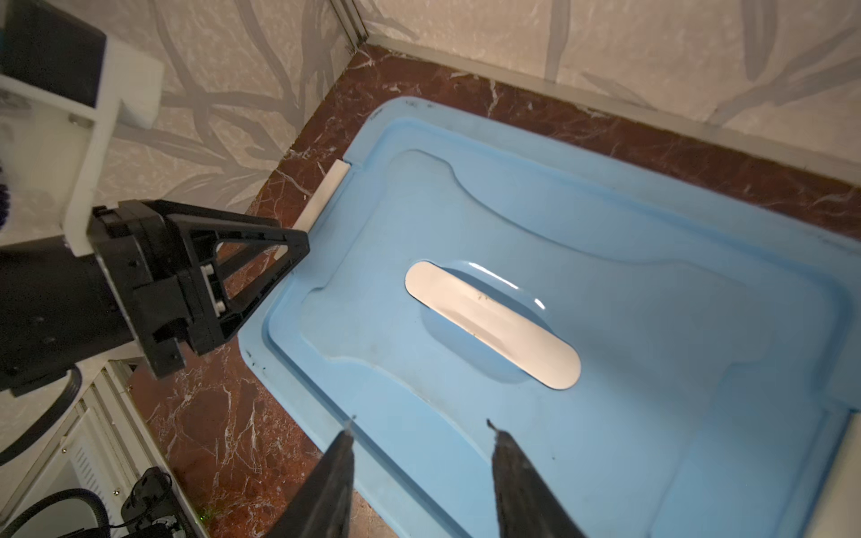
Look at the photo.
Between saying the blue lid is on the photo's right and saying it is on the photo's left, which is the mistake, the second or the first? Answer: The second
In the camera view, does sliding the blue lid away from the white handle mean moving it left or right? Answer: Right
